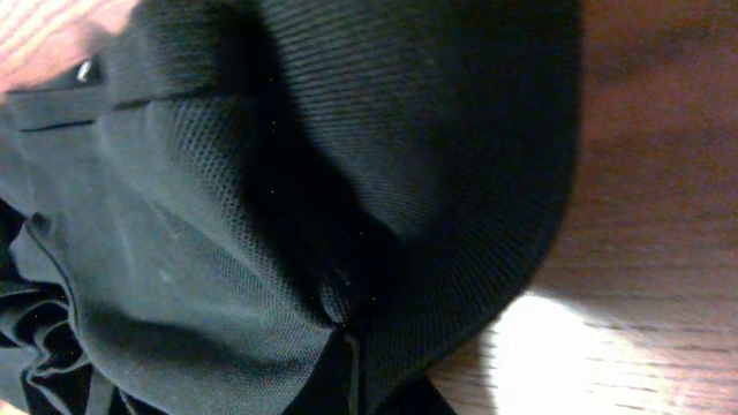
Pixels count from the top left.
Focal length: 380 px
Compare the spot at pixel (728, 280) with the spot at pixel (195, 83): which one is closer to the camera?
Answer:
spot at pixel (728, 280)
Am I right that the spot at pixel (162, 77) is closer to the camera than the spot at pixel (724, 137), or not? Reply YES or NO.
Answer:
NO
Along the viewing direction, how far away is the spot at pixel (519, 30) in inches?
Answer:
2.8
distance camera the spot at pixel (491, 103)
[inches]
Answer:
3.1
Estimate the true distance between the spot at pixel (162, 77) and the spot at pixel (587, 379). [inches]
Answer:
5.2
